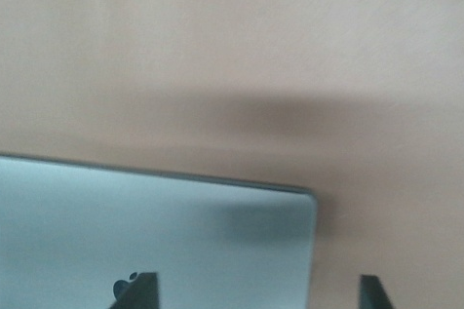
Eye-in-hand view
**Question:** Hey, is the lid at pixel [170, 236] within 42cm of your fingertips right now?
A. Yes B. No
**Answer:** A. Yes

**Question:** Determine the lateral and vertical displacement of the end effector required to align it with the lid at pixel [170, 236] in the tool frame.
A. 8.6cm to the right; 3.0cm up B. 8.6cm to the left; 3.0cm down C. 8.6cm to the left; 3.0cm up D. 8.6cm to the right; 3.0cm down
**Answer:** B. 8.6cm to the left; 3.0cm down

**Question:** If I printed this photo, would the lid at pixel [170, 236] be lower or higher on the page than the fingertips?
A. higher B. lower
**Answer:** A. higher

